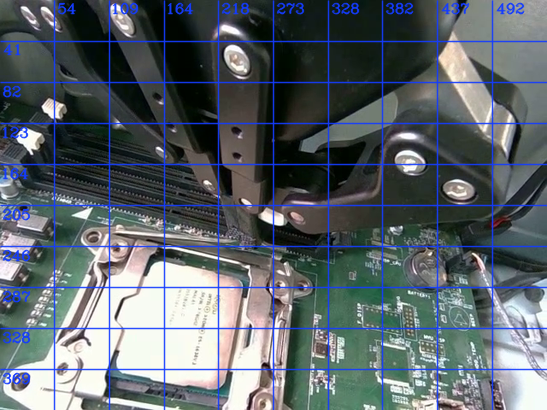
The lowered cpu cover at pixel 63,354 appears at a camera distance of 11 centimeters.
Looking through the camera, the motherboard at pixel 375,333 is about 15 centimeters away.
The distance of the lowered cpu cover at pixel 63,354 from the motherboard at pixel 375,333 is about 13 centimeters.
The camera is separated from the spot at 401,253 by 18 centimeters.
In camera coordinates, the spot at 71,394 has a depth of 11 centimeters.
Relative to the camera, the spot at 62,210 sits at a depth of 15 centimeters.
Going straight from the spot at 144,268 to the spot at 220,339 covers 4 centimeters.
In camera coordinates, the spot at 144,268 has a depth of 14 centimeters.
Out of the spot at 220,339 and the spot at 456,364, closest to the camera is the spot at 220,339.
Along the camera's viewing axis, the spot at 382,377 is 14 centimeters out.
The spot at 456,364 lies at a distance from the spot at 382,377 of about 4 centimeters.
